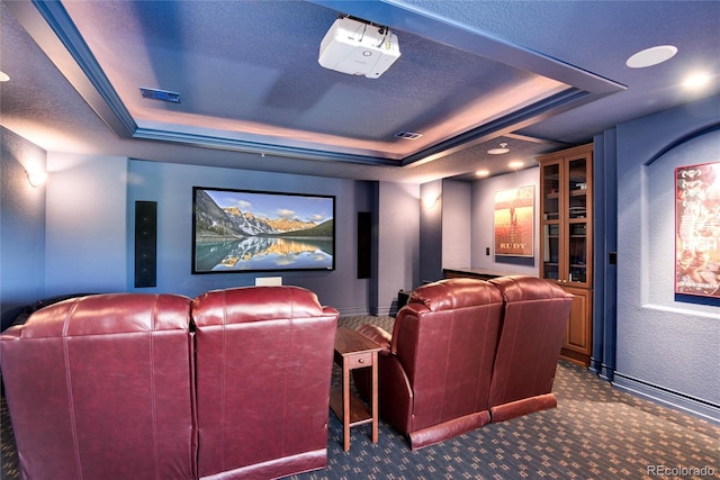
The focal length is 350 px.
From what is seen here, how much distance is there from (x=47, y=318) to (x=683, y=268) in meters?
4.12

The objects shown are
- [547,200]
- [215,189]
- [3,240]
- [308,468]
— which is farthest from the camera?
[215,189]

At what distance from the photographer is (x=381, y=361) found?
2340 mm

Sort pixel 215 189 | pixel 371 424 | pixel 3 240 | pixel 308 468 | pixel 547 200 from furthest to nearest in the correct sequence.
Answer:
pixel 215 189
pixel 547 200
pixel 3 240
pixel 371 424
pixel 308 468

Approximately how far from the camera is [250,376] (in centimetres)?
167

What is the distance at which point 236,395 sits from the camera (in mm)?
1674

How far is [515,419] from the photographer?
250 centimetres

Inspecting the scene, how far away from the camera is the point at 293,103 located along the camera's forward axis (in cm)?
328

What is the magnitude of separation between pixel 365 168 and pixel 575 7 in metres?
3.46

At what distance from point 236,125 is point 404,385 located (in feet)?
10.6

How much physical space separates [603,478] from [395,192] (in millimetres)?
4741

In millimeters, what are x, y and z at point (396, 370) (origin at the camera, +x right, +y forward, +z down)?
(229, 2174, 817)

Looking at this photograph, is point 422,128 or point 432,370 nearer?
point 432,370

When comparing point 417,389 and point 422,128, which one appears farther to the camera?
point 422,128

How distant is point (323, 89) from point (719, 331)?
3.57 meters

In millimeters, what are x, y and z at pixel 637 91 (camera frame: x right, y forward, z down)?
(1996, 2500, -1069)

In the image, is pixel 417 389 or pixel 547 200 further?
pixel 547 200

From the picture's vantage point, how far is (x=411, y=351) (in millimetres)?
2025

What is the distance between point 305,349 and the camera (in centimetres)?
173

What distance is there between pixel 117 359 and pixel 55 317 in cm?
29

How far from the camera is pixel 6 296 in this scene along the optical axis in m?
3.32

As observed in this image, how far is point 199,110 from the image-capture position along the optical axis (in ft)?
11.3

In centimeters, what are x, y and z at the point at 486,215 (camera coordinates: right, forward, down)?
(206, 567, -40)
